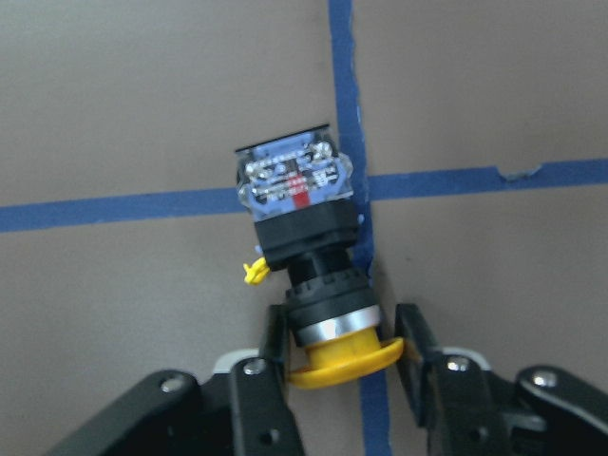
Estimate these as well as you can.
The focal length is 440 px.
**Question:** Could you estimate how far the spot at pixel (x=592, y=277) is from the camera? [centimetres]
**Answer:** 15.9 cm.

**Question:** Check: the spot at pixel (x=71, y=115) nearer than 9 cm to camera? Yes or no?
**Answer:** No.

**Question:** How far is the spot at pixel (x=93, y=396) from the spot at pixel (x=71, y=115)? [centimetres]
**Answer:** 10.7 cm.

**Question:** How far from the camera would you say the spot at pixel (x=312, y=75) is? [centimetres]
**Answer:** 17.4 cm.

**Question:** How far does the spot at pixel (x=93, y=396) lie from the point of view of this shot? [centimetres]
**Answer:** 15.8 cm.

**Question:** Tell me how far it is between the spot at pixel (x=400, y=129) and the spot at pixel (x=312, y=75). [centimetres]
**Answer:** 4.1 cm.

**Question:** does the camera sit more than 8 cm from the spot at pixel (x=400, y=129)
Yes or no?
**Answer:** Yes.

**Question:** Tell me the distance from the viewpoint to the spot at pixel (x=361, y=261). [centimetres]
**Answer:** 16.2 cm.

